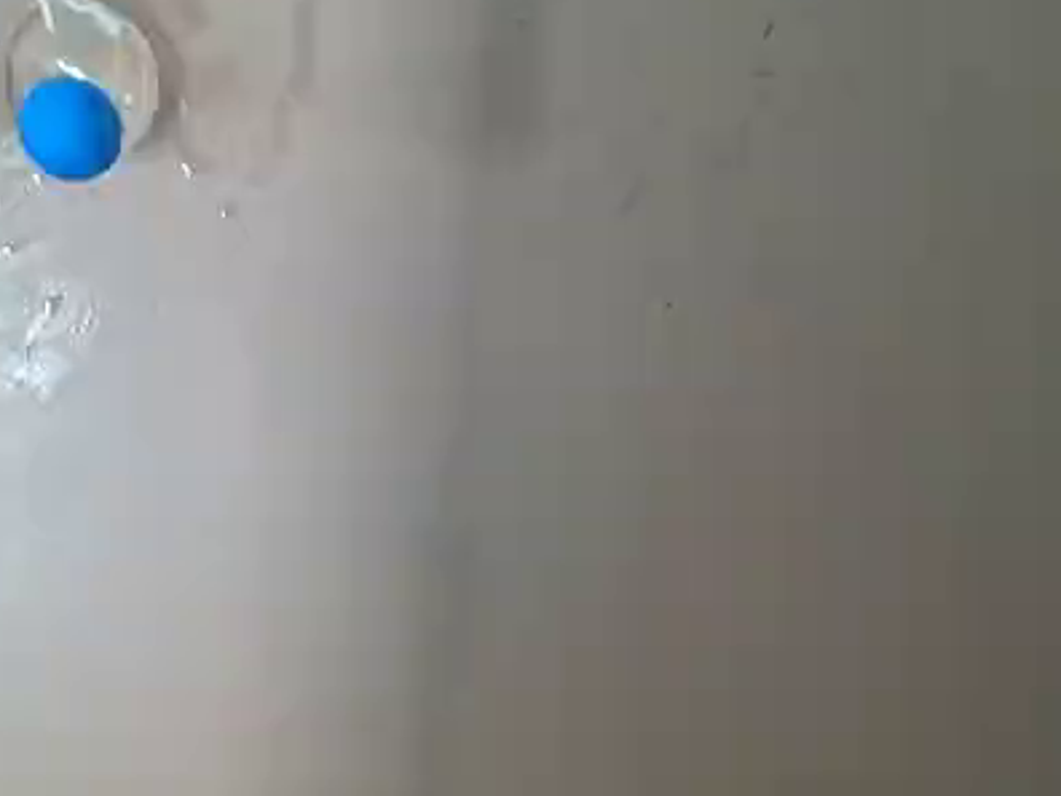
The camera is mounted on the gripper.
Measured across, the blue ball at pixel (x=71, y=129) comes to 3 cm.
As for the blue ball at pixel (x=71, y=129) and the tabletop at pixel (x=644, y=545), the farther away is the tabletop.
